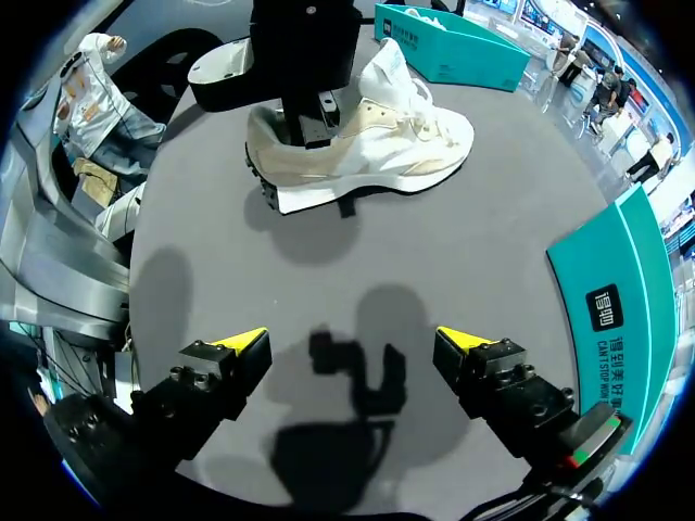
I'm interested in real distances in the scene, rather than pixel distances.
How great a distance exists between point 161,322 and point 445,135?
42.3 cm

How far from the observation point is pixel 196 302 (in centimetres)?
22.3

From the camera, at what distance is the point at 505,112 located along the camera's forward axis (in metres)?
0.360

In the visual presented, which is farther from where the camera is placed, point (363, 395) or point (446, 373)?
point (363, 395)

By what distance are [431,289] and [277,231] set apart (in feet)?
0.599

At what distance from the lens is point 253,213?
26.5 cm

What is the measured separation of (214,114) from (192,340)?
0.431m

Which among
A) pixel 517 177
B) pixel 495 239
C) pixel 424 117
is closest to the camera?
pixel 424 117

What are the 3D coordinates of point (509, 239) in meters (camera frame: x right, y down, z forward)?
(0.205, -0.014, 0.249)

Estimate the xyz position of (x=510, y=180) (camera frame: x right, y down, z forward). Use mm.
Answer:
(247, -108, 285)

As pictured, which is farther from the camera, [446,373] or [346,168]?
[346,168]

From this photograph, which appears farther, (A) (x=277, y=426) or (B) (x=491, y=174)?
(B) (x=491, y=174)

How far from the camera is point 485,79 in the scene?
375 millimetres

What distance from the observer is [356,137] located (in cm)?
19.5

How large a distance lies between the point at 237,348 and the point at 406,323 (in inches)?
6.91

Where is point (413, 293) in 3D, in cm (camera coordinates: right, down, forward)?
(6.3, 4.5, 22.9)

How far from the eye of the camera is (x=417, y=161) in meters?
0.236

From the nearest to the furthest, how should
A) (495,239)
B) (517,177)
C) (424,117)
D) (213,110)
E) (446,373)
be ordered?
(446,373) → (213,110) → (424,117) → (495,239) → (517,177)

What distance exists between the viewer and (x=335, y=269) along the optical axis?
0.239 meters

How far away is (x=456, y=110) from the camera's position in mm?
346

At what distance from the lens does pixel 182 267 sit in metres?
0.239

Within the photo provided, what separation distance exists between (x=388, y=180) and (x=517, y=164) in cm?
25.3

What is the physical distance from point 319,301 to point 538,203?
0.352 metres
